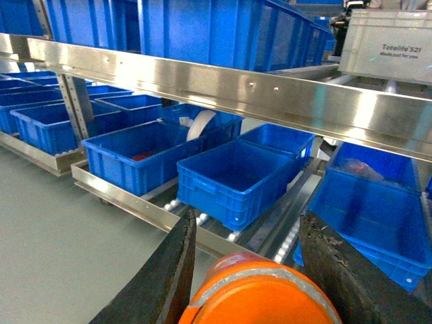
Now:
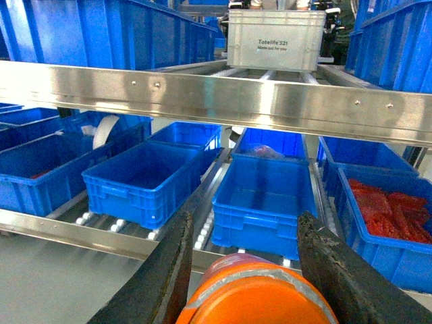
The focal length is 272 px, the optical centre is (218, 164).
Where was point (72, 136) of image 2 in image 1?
[170, 124]
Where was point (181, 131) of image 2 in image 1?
[271, 134]
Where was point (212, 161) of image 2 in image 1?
[299, 170]
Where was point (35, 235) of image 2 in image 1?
[129, 210]
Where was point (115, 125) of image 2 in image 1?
[210, 120]
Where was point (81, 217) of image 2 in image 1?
[169, 203]
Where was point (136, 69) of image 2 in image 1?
[253, 70]
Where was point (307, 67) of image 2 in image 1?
out of view
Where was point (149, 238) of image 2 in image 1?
[229, 239]
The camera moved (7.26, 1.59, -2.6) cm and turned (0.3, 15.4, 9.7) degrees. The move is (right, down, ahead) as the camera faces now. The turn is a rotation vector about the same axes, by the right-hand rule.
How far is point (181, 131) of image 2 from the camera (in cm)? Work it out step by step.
Match in image 1: (271, 134)
Lens distortion: small
Corrected for the turn = (271, 134) rotated by (-0.3, -15.4, -9.7) degrees = (192, 134)
Shift in x = 192 - 181 = 11 px
Pixels from centre = 192 - 218 = -26 px
Depth = (focal length * move right - pixels from centre * move ahead) / shift = (272 * 7.26 - (-26) * (-2.6)) / 11 = (1974.72 - 67.6) / 11 = 1907.12 / 11 = 173.4 cm
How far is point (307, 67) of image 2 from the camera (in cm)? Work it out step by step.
Match in image 1: out of view, so can't triangulate
Estimated depth ≈ 111.4 cm
